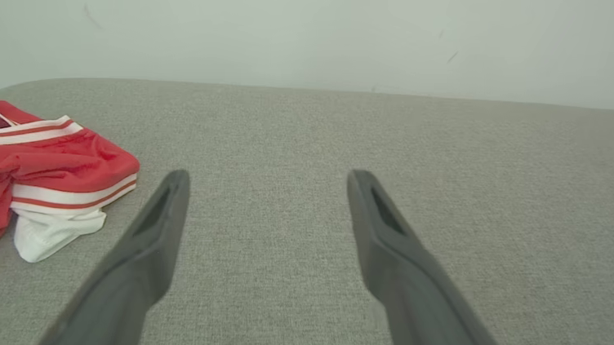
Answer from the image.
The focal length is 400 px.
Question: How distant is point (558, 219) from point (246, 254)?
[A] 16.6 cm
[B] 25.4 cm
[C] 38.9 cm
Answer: B

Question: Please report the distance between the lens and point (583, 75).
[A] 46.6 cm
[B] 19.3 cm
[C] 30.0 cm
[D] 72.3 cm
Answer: D

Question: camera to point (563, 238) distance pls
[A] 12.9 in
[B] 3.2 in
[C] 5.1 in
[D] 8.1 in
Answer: A

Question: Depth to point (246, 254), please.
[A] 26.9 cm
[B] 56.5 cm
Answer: A

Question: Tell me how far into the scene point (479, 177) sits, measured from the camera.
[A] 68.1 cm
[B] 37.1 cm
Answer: B

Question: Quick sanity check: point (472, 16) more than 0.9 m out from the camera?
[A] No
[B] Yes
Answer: A

